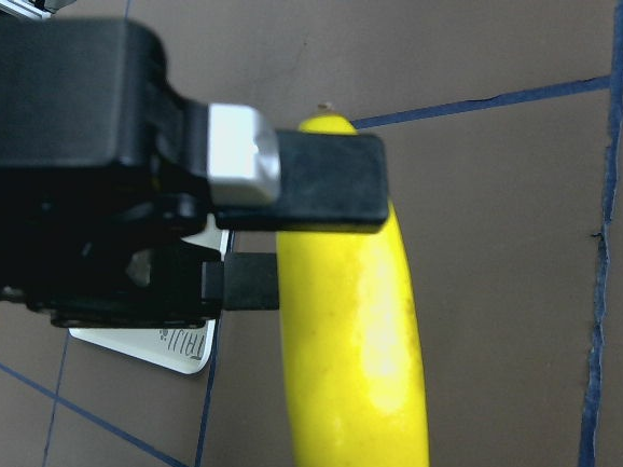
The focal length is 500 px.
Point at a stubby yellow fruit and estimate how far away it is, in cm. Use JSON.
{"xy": [355, 388], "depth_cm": 13.9}
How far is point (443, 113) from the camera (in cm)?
44.1
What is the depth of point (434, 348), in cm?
41.1
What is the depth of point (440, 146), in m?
0.438
